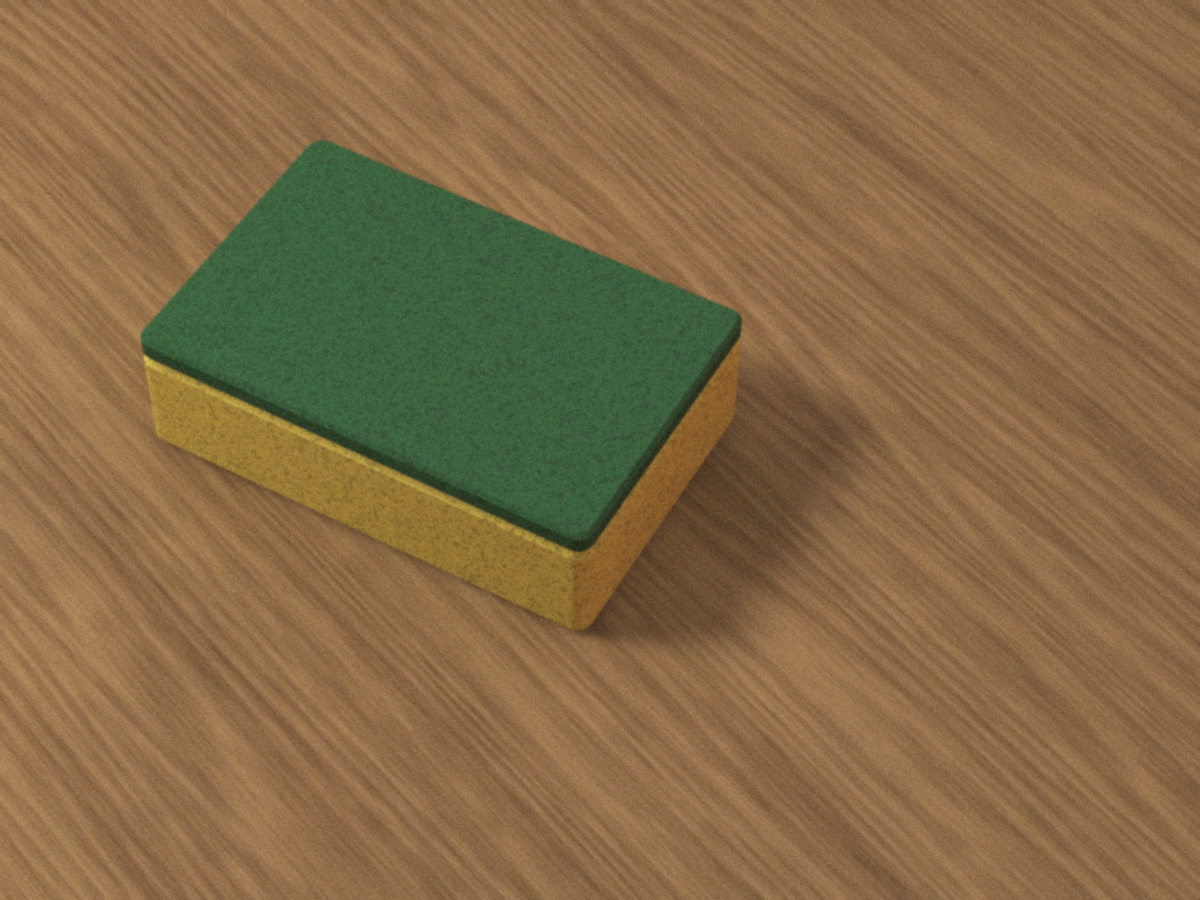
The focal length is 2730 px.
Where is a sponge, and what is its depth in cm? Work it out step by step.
Position in the image: (445, 379)
Endpoints: (204, 261), (686, 485)
Size in pixels = sqrt((686 - 204)**2 + (485 - 261)**2) = 532 px
True size ~ 12.0 cm
Distance = focal length * true size / size in pixels = 2730 * 12.0 / 532 = 61.6 cm
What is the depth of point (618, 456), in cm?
58.2
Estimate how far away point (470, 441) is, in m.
0.584
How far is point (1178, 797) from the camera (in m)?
0.572
